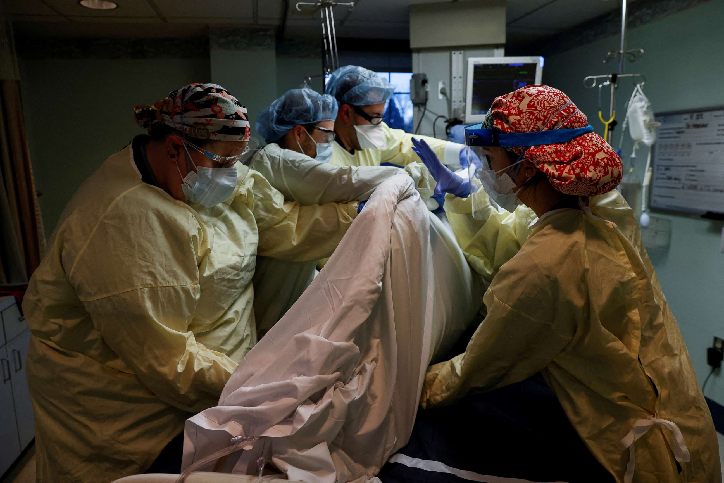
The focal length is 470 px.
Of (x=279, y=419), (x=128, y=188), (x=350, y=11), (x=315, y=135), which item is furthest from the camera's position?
(x=350, y=11)

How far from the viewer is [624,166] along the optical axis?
316 cm

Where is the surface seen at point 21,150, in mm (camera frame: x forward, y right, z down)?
(2545, -1830, -486)

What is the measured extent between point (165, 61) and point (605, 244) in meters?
4.10

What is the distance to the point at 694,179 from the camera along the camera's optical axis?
2.64 m

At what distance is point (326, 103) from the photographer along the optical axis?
2.04 metres

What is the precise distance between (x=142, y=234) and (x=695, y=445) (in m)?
1.28

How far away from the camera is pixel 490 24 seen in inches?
123

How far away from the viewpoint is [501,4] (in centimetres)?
302

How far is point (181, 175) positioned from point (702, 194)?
270cm

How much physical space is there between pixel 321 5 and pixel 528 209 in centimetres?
152

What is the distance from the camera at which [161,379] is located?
1077 millimetres

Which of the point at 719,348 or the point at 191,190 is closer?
the point at 191,190

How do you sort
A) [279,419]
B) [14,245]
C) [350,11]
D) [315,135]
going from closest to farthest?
[279,419]
[315,135]
[14,245]
[350,11]

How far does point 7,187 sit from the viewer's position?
8.23ft

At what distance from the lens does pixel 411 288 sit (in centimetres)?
114

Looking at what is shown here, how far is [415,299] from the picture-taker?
1.15 metres

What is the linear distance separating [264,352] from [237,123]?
23.1 inches

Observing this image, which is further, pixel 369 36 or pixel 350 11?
pixel 369 36

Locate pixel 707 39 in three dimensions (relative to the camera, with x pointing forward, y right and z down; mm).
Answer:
(2488, 1817, -1063)

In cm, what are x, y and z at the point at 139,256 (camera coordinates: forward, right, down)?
(105, -50, 3)

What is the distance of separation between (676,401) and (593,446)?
7.7 inches

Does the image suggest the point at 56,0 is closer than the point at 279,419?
No
